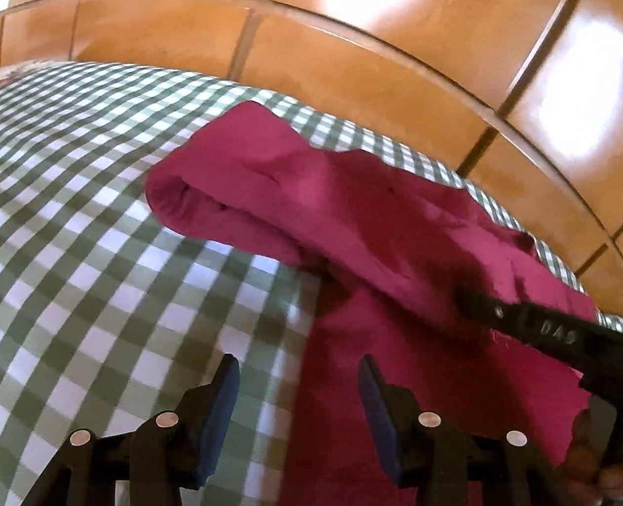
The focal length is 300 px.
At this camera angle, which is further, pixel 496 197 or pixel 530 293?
pixel 496 197

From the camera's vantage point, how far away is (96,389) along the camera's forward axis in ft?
0.304

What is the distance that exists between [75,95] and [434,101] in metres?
0.479

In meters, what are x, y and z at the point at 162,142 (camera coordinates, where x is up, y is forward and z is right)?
(0.099, 0.230, -0.127)

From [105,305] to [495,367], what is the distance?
0.807ft

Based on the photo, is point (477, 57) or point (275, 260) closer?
point (275, 260)

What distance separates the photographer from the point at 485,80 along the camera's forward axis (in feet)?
1.135

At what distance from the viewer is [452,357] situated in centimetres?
17.1

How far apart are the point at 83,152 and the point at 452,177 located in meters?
0.446

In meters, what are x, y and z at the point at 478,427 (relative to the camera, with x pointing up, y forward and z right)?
(-0.103, 0.144, 0.105)

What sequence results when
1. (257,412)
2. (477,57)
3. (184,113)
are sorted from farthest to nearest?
(477,57), (184,113), (257,412)

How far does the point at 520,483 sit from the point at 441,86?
0.469 meters

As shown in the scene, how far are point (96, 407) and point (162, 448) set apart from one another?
0.206ft

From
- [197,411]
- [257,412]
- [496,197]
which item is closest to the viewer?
[197,411]

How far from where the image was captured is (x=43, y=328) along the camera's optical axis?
97 mm

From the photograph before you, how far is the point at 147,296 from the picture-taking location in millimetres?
134

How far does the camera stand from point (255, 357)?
136mm

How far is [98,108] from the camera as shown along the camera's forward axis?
0.235m

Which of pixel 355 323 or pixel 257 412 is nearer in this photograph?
pixel 257 412

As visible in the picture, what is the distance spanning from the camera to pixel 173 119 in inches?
10.32

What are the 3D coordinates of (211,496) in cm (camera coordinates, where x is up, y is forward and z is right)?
(-9.1, 8.3, -3.8)

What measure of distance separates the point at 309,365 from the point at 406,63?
422mm

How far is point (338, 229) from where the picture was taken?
15.8cm
